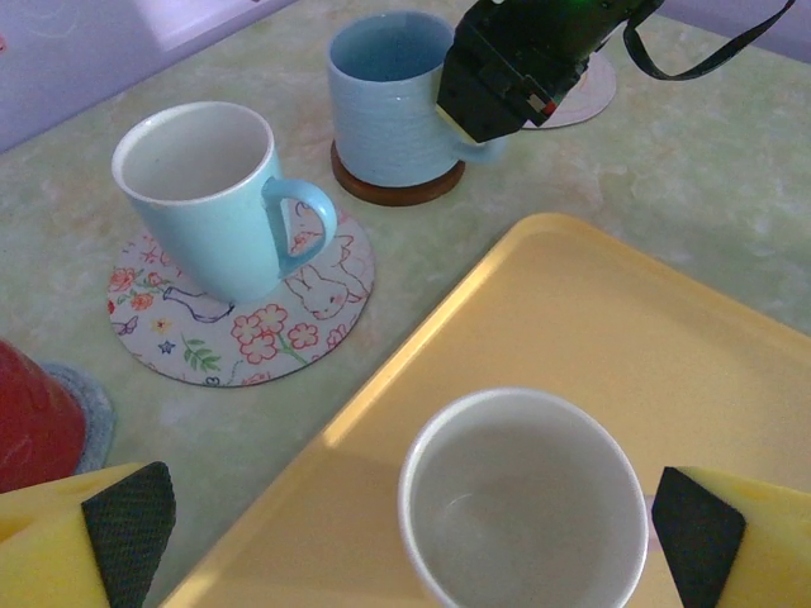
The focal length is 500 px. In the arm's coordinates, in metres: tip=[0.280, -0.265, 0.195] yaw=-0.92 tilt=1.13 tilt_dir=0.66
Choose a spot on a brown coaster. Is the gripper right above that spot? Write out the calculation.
Brown coaster: at (393, 190)
Where the gripper would land: (413, 538)
Gap right in the image ≈ -0.018 m
Gap up in the image ≈ 0.257 m
Image right, in the arm's axes = (cos(yaw), sin(yaw)) = (cos(-0.92), sin(-0.92)) = (0.606, -0.796)
Image up, in the arm's axes = (-sin(yaw), cos(yaw)) = (0.796, 0.606)
Move = gap right · image right + gap up · image up = -0.018 · (0.606, -0.796) + 0.257 · (0.796, 0.606) = (0.194, 0.170) m
New position = tip + move = (0.280, -0.265) + (0.194, 0.170) = (0.474, -0.095) m
Length of the move = √(0.194² + 0.170²) = 0.258 m
Lined up (within 0.02 m)? 0.258 ≥ 0.02, so no
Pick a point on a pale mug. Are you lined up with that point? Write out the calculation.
Pale mug: at (209, 203)
Where the gripper would land: (413, 538)
Gap right in the image ≈ -0.101 m
Gap up in the image ≈ 0.147 m
Image right, in the arm's axes = (cos(yaw), sin(yaw)) = (cos(-0.92), sin(-0.92)) = (0.606, -0.796)
Image up, in the arm's axes = (-sin(yaw), cos(yaw)) = (0.796, 0.606)
Move = gap right · image right + gap up · image up = -0.101 · (0.606, -0.796) + 0.147 · (0.796, 0.606) = (0.056, 0.169) m
New position = tip + move = (0.280, -0.265) + (0.056, 0.169) = (0.336, -0.096) m
Length of the move = √(0.056² + 0.169²) = 0.178 m
Lined up (within 0.02 m)? 0.178 ≥ 0.02, so no
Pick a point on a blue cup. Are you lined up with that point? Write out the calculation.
Blue cup: at (380, 101)
Where the gripper would land: (413, 538)
Gap right in the image ≈ -0.023 m
Gap up in the image ≈ 0.260 m
Image right, in the arm's axes = (cos(yaw), sin(yaw)) = (cos(-0.92), sin(-0.92)) = (0.606, -0.796)
Image up, in the arm's axes = (-sin(yaw), cos(yaw)) = (0.796, 0.606)
Move = gap right · image right + gap up · image up = -0.023 · (0.606, -0.796) + 0.260 · (0.796, 0.606) = (0.193, 0.176) m
New position = tip + move = (0.280, -0.265) + (0.193, 0.176) = (0.473, -0.089) m
Length of the move = √(0.193² + 0.176²) = 0.261 m
Lined up (within 0.02 m)? 0.261 ≥ 0.02, so no
